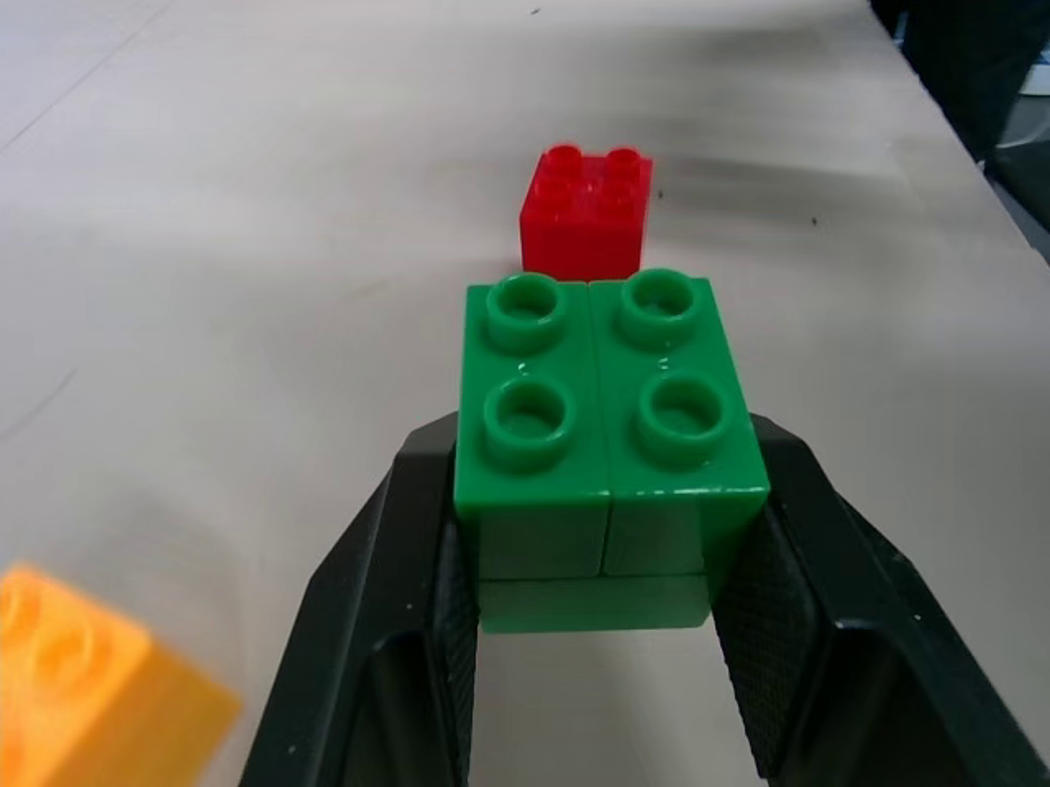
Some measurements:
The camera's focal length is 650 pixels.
Prompt: First claim: the green cube at pixel 530,492 is not nearer the camera than the red cube at pixel 584,205. Second claim: the red cube at pixel 584,205 is not nearer the camera than the green cube at pixel 530,492. Which is mistaken, the first claim or the second claim?
Response: The first claim

Prompt: If you flipped this picture across its horizontal axis, on which side of the yellow studded plastic cube at pixel 104,709 would the red cube at pixel 584,205 be: left or right?
Response: Right

Prompt: If one arm comes in from the left edge of the photo and another from the right, which arm is nearer to the yellow studded plastic cube at pixel 104,709, right or left?
Response: Left

Prompt: In standard image coordinates, where y grows downward, which of the green cube at pixel 530,492 or the yellow studded plastic cube at pixel 104,709 has the smaller y value?
Response: The green cube

